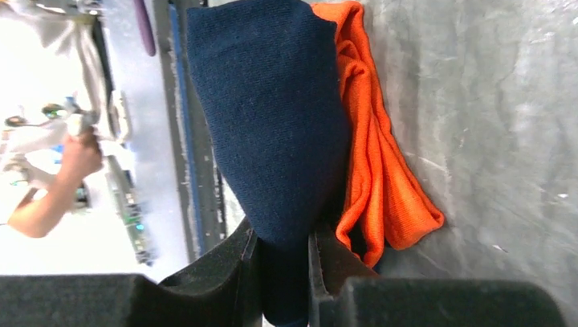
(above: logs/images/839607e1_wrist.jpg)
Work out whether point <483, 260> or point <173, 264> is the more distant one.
point <173, 264>

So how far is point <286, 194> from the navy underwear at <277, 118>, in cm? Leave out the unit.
2.3

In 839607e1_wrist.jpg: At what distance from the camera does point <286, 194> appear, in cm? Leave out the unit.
10.6

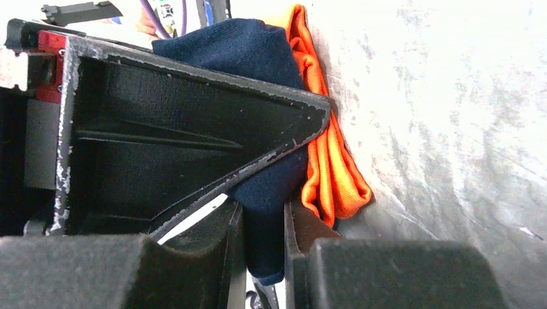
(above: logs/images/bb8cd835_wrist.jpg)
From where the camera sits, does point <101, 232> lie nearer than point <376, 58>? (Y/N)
N

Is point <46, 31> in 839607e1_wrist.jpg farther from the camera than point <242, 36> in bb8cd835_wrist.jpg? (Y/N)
Y

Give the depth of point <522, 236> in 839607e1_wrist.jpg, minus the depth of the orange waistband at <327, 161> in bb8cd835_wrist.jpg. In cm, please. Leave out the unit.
-2.3

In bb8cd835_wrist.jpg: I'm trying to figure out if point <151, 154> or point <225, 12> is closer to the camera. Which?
point <151, 154>

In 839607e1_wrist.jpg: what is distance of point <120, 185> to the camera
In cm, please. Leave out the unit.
86.1

